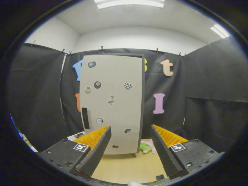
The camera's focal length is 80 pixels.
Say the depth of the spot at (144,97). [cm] 104.8 cm, roughly.
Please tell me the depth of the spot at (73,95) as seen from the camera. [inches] 39.3 in from the camera.
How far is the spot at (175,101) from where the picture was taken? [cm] Its depth is about 99.5 cm.
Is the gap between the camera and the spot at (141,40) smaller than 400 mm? No
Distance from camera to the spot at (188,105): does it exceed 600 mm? Yes
